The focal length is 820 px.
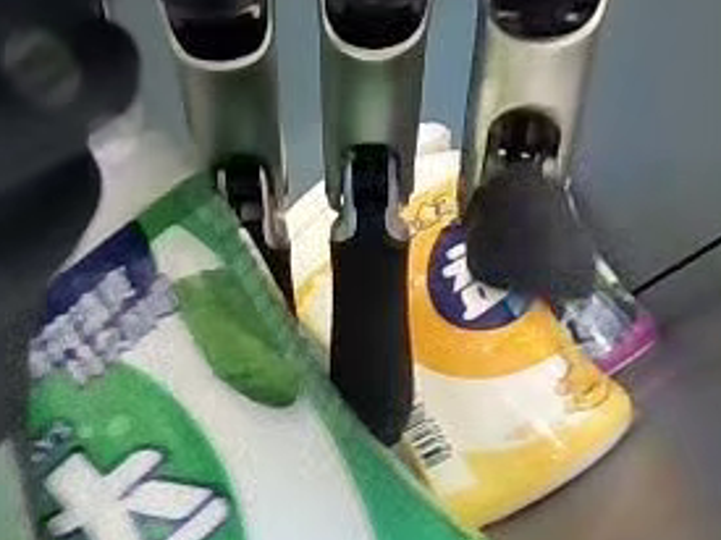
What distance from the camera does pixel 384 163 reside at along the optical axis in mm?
142

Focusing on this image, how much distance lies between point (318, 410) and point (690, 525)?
62 millimetres

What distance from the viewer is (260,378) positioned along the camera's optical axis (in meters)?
0.12

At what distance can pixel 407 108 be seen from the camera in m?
0.14

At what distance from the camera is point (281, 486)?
11.7cm

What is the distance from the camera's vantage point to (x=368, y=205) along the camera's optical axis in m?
0.14

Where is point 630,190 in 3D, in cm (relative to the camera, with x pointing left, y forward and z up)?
(-10.5, 33.9, 3.1)

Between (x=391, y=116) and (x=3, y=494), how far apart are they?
0.270ft

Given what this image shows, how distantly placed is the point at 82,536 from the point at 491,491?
12.1 centimetres

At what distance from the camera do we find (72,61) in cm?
6.0

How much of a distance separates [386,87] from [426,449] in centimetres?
11.6

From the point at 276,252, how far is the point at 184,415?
0.04m

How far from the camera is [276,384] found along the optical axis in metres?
0.12

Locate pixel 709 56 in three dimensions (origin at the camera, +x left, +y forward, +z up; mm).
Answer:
(-130, 331, 80)

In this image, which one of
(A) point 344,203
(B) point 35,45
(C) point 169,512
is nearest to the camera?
(B) point 35,45

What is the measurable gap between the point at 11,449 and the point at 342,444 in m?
0.05

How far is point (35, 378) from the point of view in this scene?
0.369 feet

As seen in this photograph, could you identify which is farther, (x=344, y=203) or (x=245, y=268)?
(x=344, y=203)

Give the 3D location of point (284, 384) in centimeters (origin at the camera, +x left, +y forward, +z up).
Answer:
(1.2, 12.1, -1.7)

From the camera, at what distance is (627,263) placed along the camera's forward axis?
339 millimetres

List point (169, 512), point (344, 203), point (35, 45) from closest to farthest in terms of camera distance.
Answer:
point (35, 45), point (169, 512), point (344, 203)

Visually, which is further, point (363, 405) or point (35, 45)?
point (363, 405)
